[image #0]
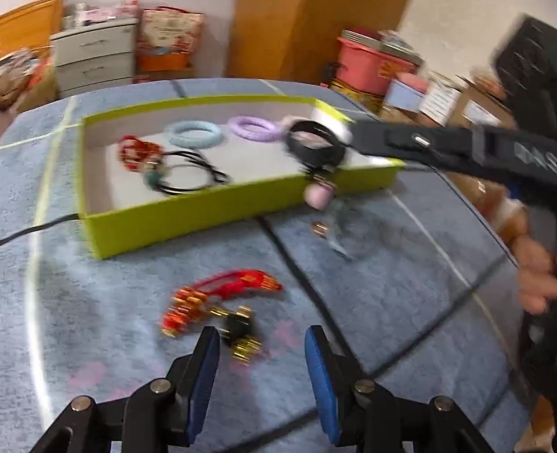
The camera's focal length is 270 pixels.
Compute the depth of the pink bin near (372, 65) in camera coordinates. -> 0.944 metres
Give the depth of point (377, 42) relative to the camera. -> 0.863 metres
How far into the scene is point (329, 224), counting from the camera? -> 0.202 metres
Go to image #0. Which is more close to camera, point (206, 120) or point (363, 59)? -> point (206, 120)
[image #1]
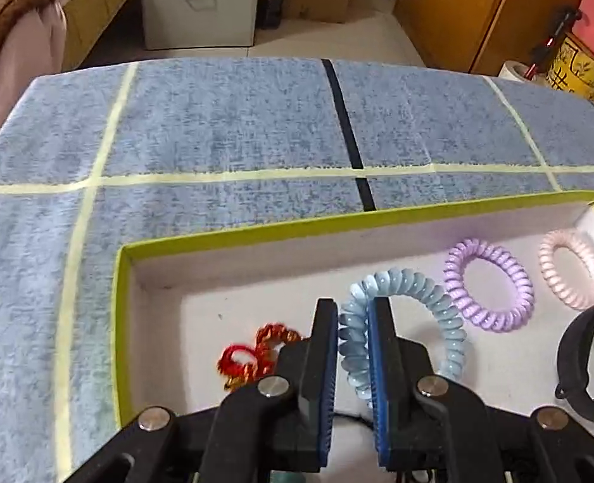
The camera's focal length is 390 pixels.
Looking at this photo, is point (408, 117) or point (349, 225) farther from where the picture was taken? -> point (408, 117)
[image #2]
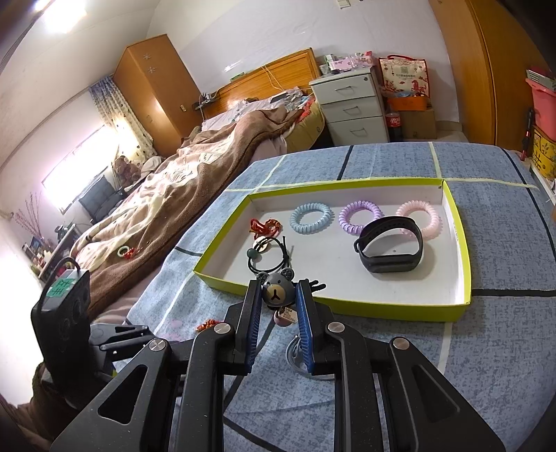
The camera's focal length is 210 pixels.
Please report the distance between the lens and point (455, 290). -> 0.127 metres
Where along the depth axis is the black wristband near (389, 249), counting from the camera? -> 0.189 metres
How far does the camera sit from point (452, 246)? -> 0.153 metres
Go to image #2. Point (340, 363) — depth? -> 0.064 metres
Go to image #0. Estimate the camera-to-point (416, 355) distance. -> 0.140 metres
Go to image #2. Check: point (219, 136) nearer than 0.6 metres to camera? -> no
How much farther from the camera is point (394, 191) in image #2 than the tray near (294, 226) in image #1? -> 0.055 metres
